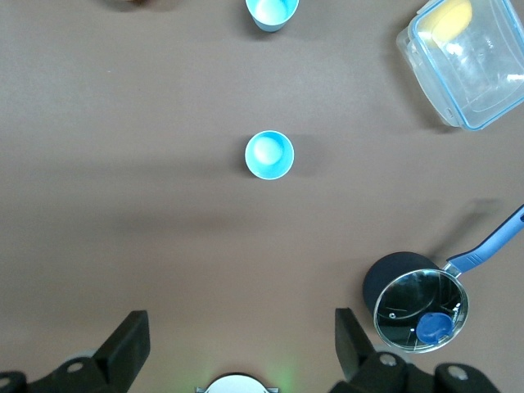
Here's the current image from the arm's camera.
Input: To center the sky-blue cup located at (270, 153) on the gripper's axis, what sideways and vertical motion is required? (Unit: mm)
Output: 26 to the right, then 91 up
